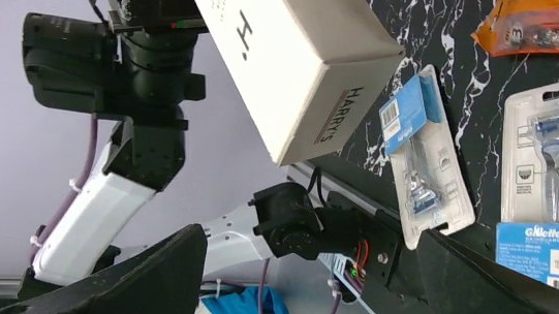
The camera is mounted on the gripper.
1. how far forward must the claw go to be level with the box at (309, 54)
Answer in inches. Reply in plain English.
Along the gripper's pointing direction, the box at (309, 54) lies ahead of the fingertips by 0.9 in.
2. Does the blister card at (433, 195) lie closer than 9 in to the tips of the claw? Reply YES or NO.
NO
